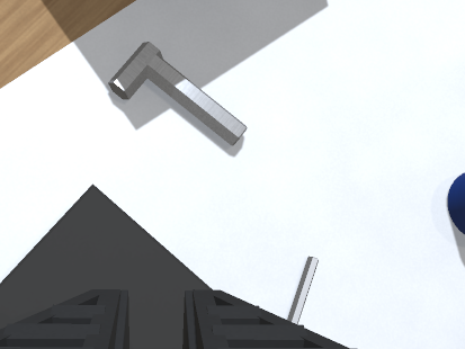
Question for the scene: gripper goes 4cm ahead in its facing direction — is the hex key still beyond it? (yes/no)
yes
Compute the x-y correction (end-effector frame, no approach) needed to point the gripper at the hex key.
right by 0.6cm, then up by 2.3cm
The gripper must shift which way to line up with pixel (356, 77), left or right?
right
In the direction the gripper is pointing, how far off is pixel (356, 77)?
~9.9cm
